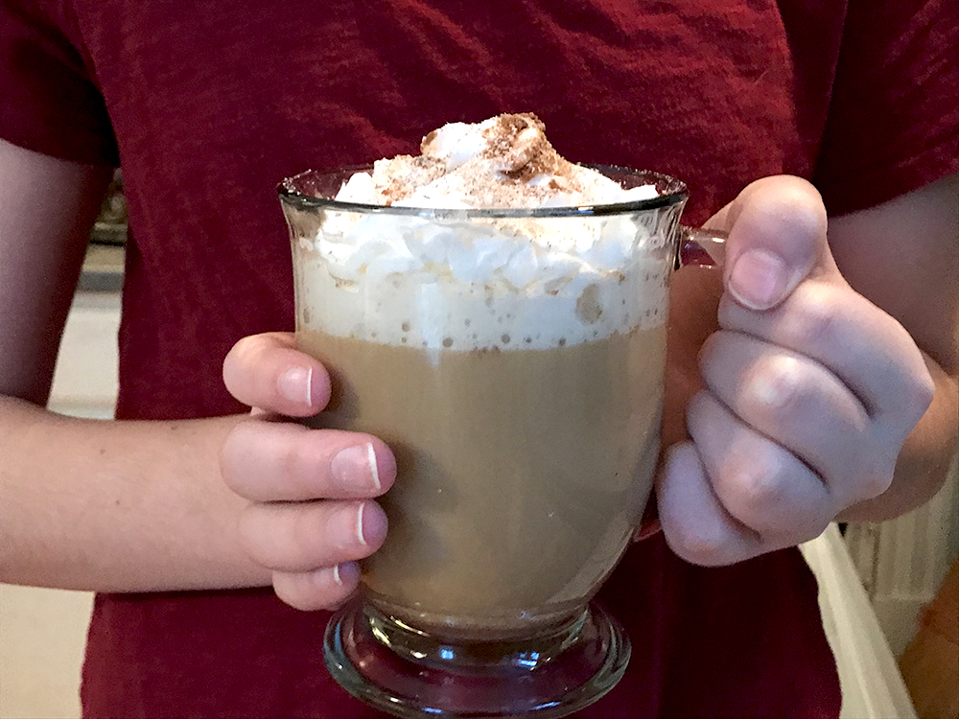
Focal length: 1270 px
When the mug rim at pixel (662, 200) and the spot at pixel (599, 46) are compared by camera distance, the farther is the spot at pixel (599, 46).
The mug handle at pixel (685, 256) appears at a camera distance of 0.304 metres.
The distance from the mug rim at pixel (662, 200) to the spot at pixel (57, 16) is 0.194 metres.
